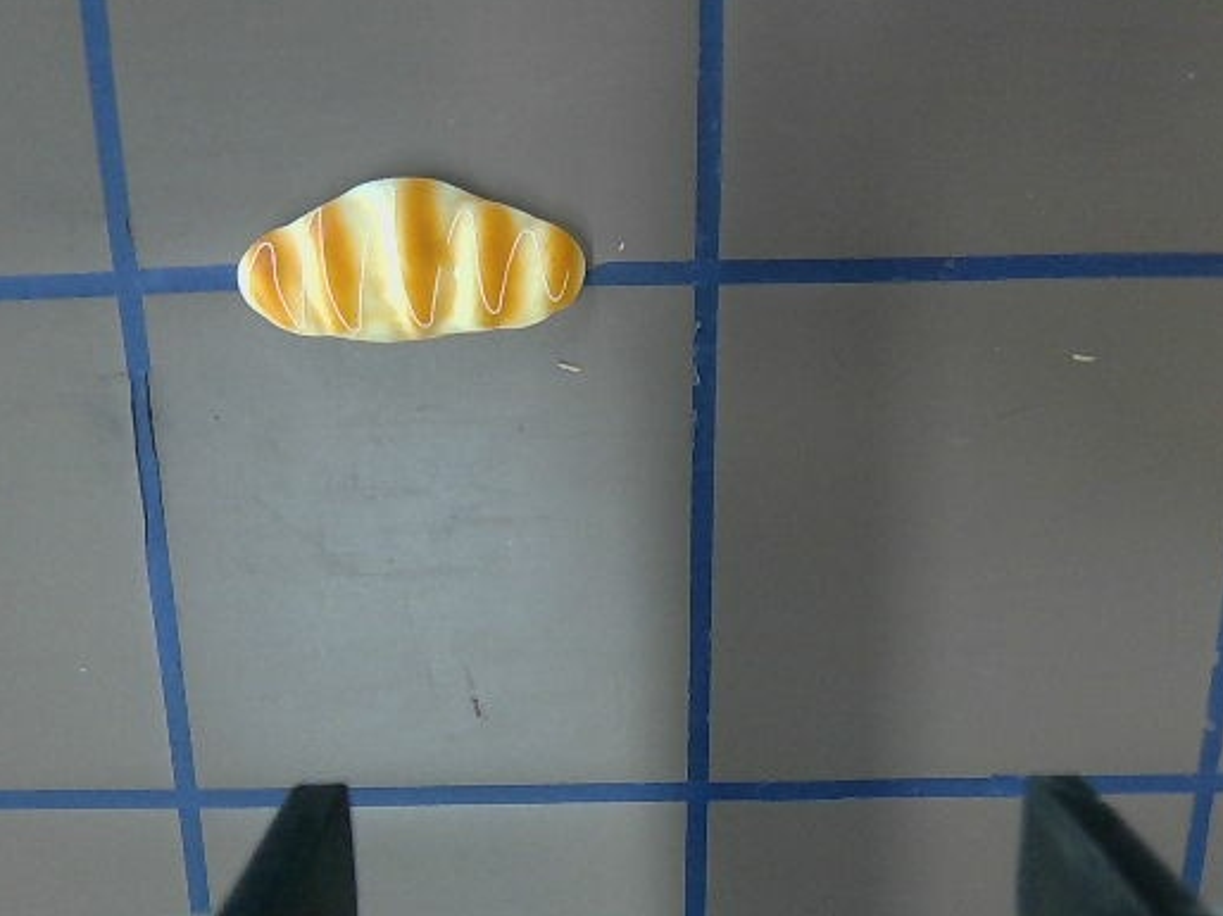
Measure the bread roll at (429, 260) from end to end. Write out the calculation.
Actual size ~ 13.5 cm
Edge pixels: (241, 260), (586, 260)
Size in the image = 586 - 241 = 345 px
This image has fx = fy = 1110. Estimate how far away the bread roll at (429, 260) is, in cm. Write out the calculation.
Depth = focal length * actual size / size in the image = 1110 * 13.5 / 345 = 43.4 cm
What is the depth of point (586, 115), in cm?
44.4
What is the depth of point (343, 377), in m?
0.472
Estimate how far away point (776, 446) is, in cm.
48.1
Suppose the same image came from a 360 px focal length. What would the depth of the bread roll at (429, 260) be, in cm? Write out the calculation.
Depth = focal length * actual size / size in the image = 360 * 13.5 / 345 = 14.1 cm
